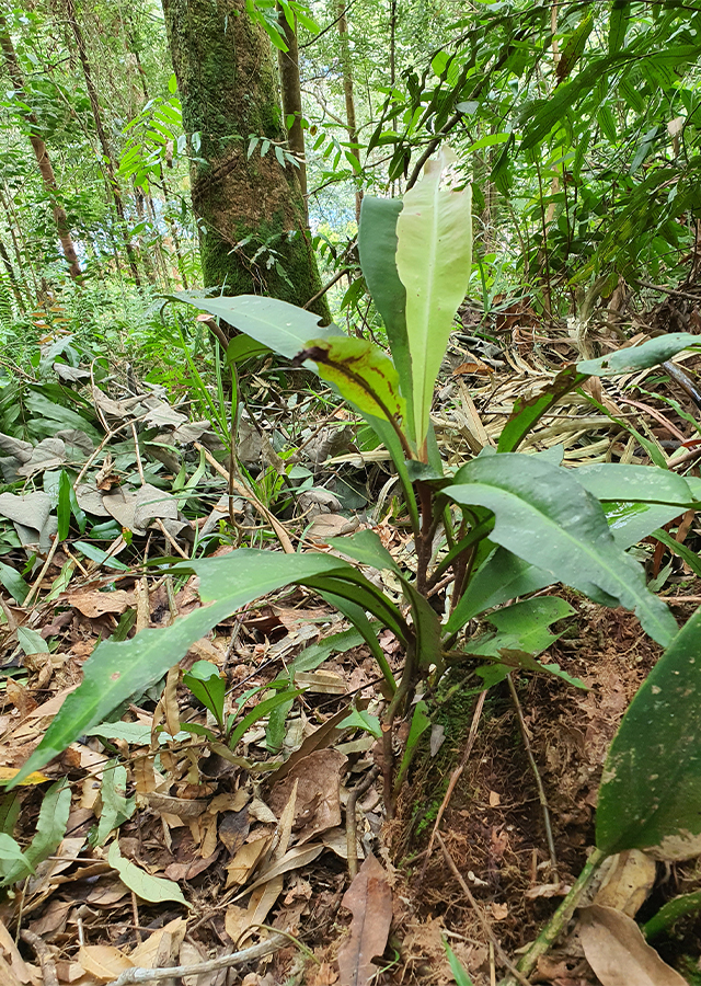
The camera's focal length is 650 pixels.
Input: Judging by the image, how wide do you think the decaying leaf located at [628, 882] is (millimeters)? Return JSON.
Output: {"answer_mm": 41}
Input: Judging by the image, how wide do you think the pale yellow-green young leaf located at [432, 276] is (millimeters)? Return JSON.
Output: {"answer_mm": 60}
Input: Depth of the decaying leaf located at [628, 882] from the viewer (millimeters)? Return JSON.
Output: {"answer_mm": 423}
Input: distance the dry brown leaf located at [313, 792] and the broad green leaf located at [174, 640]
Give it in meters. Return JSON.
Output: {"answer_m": 0.286}
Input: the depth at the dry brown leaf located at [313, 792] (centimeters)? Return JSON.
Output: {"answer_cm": 60.6}
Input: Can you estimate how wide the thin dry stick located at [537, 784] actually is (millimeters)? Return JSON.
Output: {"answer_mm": 4}
